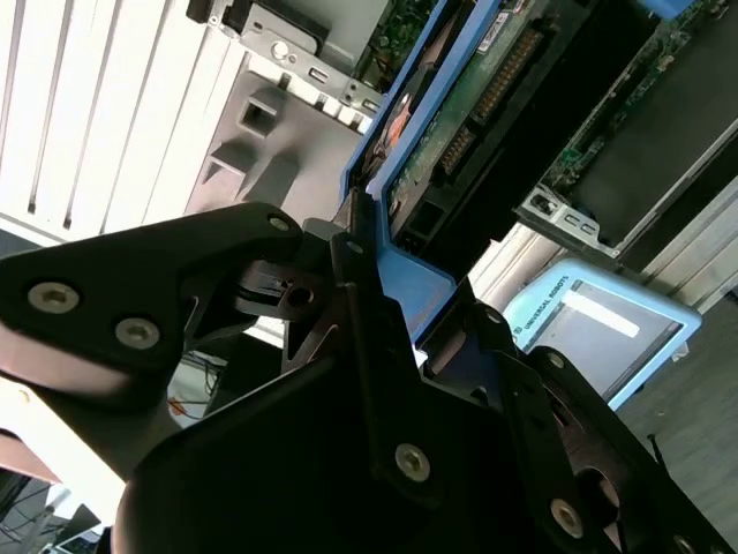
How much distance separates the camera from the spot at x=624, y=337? 55.9 centimetres.
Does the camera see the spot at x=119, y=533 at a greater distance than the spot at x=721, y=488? No.
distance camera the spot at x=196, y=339 9.4 centimetres.
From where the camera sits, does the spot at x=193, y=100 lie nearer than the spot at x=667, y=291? Yes.
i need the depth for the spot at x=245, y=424 6.6 centimetres.
